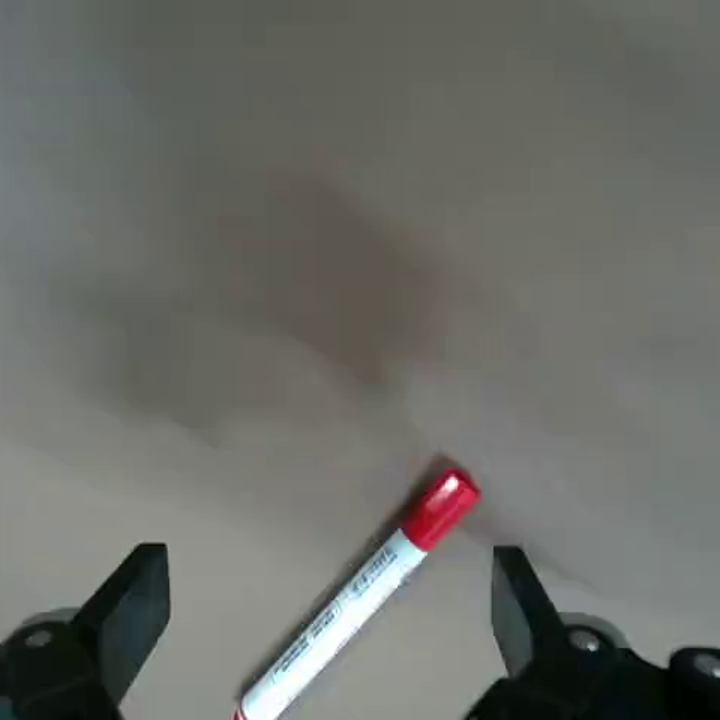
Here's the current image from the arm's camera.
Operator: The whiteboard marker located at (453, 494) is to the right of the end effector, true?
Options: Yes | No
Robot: Yes
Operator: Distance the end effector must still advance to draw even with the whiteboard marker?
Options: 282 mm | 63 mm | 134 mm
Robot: 63 mm
